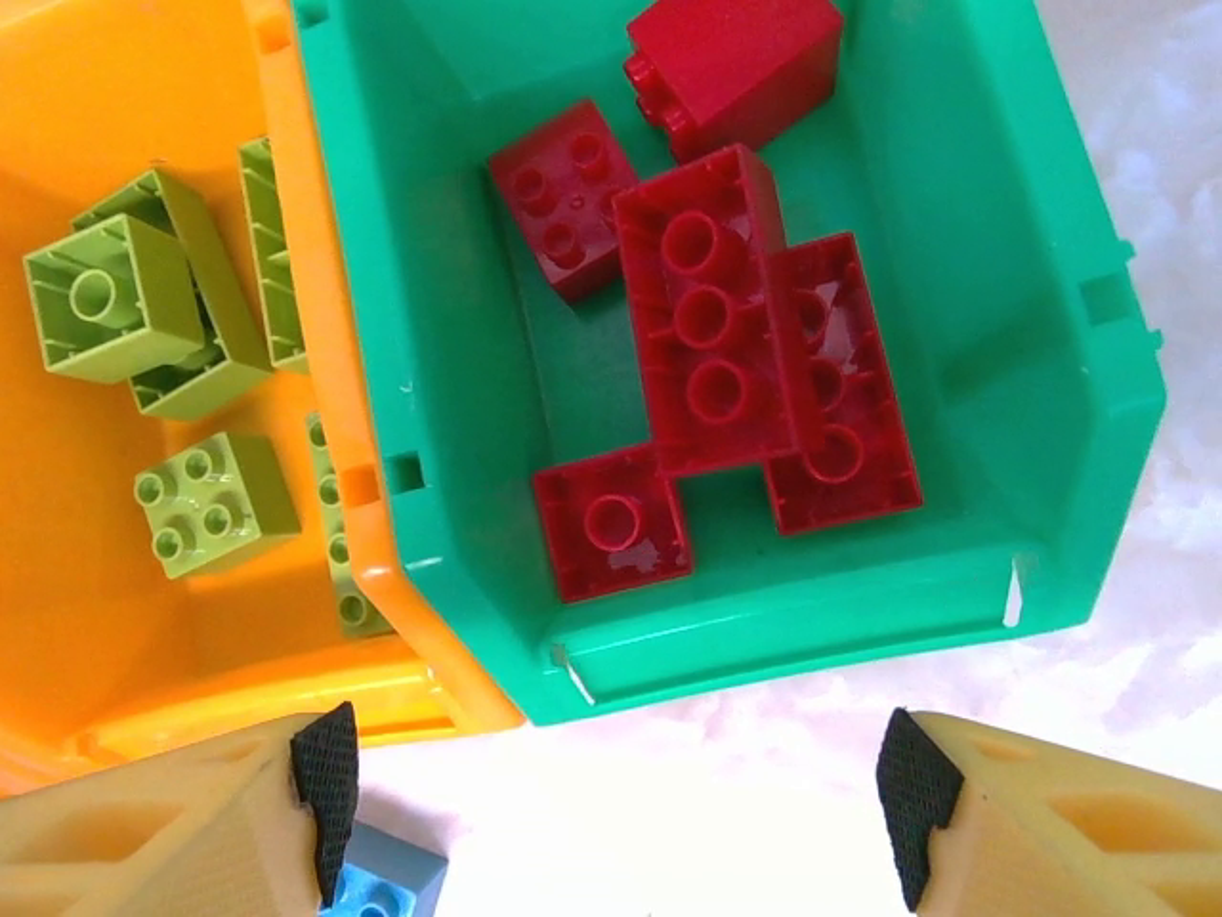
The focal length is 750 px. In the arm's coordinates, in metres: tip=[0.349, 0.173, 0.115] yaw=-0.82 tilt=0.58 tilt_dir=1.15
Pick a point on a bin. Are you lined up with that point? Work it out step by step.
Bin: pixel (589, 384)
Spot straight below the gripper: (687, 660)
Offset right in the image ≈ -0.031 m
Offset up in the image ≈ 0.065 m
Image right, in the arm's axes = (cos(yaw), sin(yaw)) = (cos(-0.82), sin(-0.82)) = (0.682, -0.731)
Image up, in the arm's axes = (-sin(yaw), cos(yaw)) = (0.731, 0.682)
Move = offset right · image right + offset up · image up = -0.031 · (0.682, -0.731) + 0.065 · (0.731, 0.682) = (0.026, 0.067) m
Goal = tip + move = (0.349, 0.173) + (0.026, 0.067) = (0.375, 0.240) m
Distance to move = √(0.026² + 0.067²) = 0.072 m
Lined up (within 0.02 m)? 0.072 ≥ 0.02, so no
